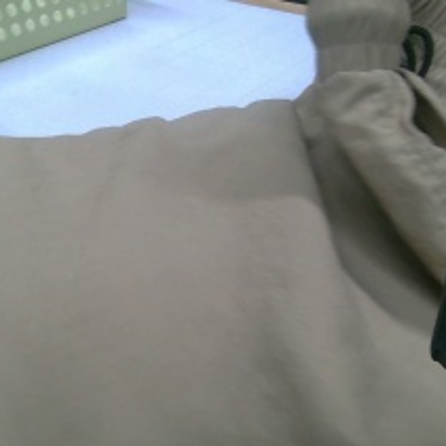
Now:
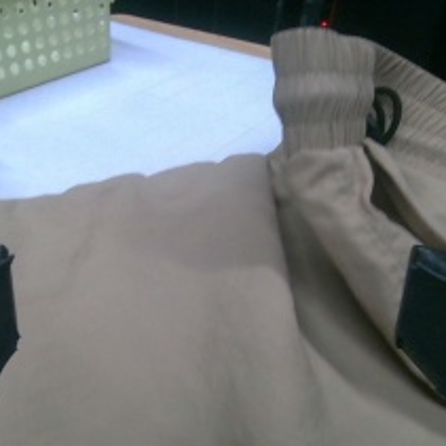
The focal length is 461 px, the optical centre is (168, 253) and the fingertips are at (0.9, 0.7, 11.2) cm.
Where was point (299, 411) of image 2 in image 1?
[339, 335]
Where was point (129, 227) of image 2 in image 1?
[153, 166]
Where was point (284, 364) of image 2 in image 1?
[323, 288]
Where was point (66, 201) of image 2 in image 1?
[87, 142]
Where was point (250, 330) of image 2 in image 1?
[285, 258]
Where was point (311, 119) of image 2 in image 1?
[347, 39]
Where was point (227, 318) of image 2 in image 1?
[259, 247]
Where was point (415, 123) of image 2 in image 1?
out of view
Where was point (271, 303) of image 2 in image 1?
[306, 231]
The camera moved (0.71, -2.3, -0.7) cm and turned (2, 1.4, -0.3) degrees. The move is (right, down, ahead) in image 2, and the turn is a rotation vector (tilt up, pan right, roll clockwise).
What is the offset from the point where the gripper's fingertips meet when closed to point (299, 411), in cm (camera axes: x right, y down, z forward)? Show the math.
In image 1: (339, 335)
Lens distortion: small
With the camera's turn undone = (339, 335) rotated by (-2, -1.4, 0.3) degrees = (327, 352)
Disparity in y = 352 - 411 = -59 px
Pixels from centre = 352 - 253 = 99 px
Depth = (focal length · move down - pixels from centre · move ahead) / disparity = (461 · (-2.3) - 99 · (-0.7)) / (-59) = (-1060.3 - (-69.3)) / (-59) = -991 / (-59) = 16.8 cm
Right of the camera = (x - centre x) · depth / focal length = (299 - 168) · 16.8 / 461 = 4.8 cm
Down from the camera = (y - centre y) · depth / focal length = (411 - 253) · 16.8 / 461 = 5.8 cm
From the fingertips = (right, down, depth) - fingertips = (4.8, 5.8, 16.8) - (0.9, 0.7, 11.2) = (3.9, 5.1, 5.6) cm
Is that point where the fingertips would close? no
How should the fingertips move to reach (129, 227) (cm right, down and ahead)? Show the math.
In image 1: (153, 166)
Lens distortion: small
With the camera's turn undone = (153, 166) rotated by (-2, -1.4, 0.3) degrees = (142, 182)
Disparity in y = 182 - 227 = -45 px
Pixels from centre = 182 - 253 = -71 px
Depth = (focal length · move down - pixels from centre · move ahead) / disparity = (461 · (-2.3) - (-71) · (-0.7)) / (-45) = (-1060.3 - 49.7) / (-45) = -1110 / (-45) = 24.7 cm
Right of the camera = (x - centre x) · depth / focal length = (129 - 168) · 24.7 / 461 = -2.1 cm
Down from the camera = (y - centre y) · depth / focal length = (227 - 253) · 24.7 / 461 = -1.4 cm
From the fingertips = (right, down, depth) - fingertips = (-2.1, -1.4, 24.7) - (0.9, 0.7, 11.2) = (-3.0, -2.1, 13.5) cm
Is that point where the fingertips would close? no
